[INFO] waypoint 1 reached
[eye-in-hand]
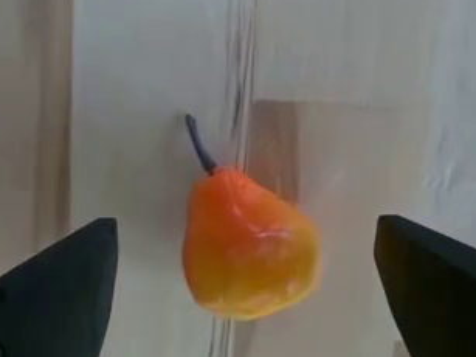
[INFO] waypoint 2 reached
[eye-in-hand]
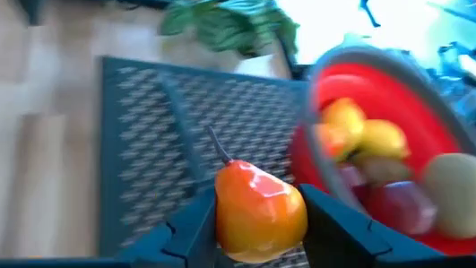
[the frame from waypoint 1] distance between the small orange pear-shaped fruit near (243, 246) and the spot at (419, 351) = 0.037 m
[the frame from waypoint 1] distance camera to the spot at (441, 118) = 0.127 m
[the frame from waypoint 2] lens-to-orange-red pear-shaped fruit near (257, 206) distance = 0.085 m
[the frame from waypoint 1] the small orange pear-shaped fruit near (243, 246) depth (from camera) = 0.105 m
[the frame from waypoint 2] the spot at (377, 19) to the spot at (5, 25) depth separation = 2.330 m
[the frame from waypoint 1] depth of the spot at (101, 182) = 0.124 m
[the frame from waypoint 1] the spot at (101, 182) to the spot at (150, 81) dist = 0.028 m
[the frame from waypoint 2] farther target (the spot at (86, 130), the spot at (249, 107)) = The spot at (86, 130)
